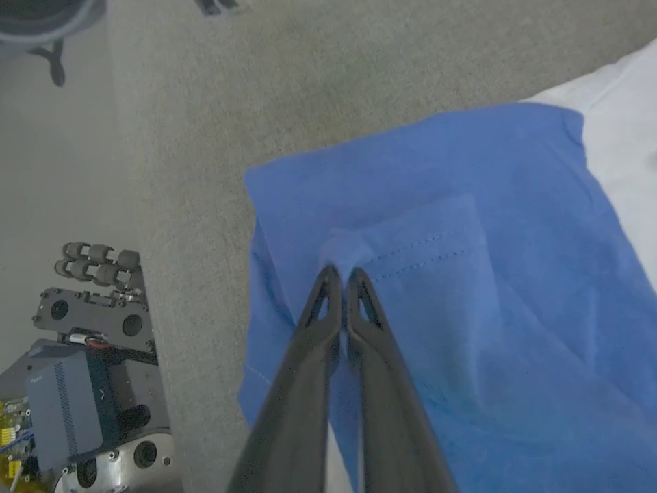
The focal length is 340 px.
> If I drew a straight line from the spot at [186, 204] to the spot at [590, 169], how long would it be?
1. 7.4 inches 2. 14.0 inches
1.
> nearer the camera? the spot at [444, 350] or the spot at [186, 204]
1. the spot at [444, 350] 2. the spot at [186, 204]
1.
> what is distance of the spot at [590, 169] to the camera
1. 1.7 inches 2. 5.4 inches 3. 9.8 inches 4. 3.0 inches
2.
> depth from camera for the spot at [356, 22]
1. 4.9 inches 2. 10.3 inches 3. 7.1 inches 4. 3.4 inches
3.
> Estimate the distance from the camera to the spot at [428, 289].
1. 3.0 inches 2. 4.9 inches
2.
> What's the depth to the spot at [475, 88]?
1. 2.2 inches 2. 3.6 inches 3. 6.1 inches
3.
